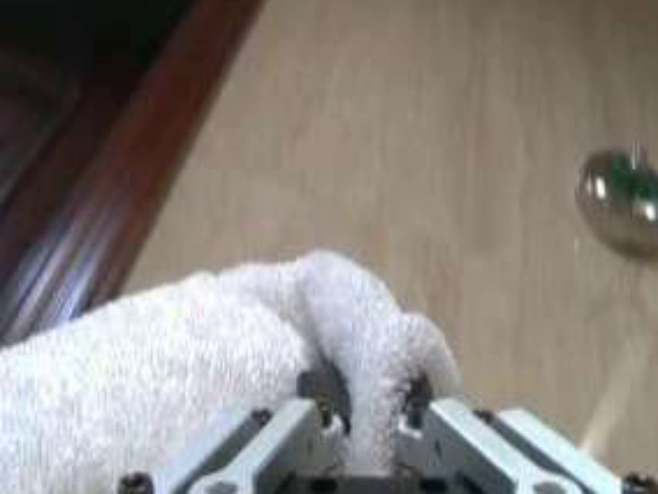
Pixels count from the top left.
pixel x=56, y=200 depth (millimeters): 753
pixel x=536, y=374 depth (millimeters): 582
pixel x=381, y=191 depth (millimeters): 679
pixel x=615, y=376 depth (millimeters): 596
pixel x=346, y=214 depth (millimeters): 653
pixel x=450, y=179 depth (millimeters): 707
